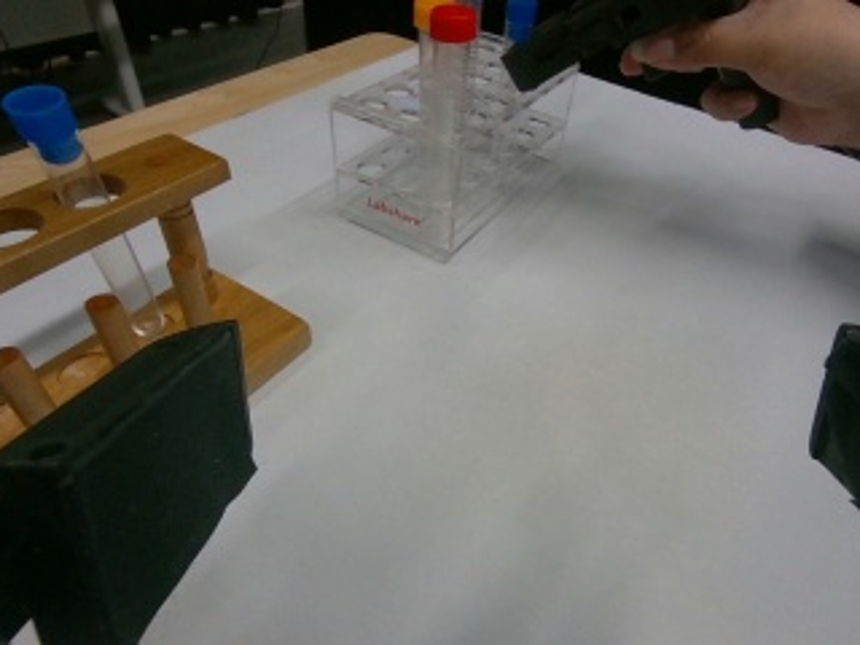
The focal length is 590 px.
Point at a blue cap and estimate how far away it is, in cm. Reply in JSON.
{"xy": [38, 108], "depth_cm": 17.9}
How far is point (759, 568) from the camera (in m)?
0.22
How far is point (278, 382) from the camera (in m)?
0.26
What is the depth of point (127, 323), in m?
0.19
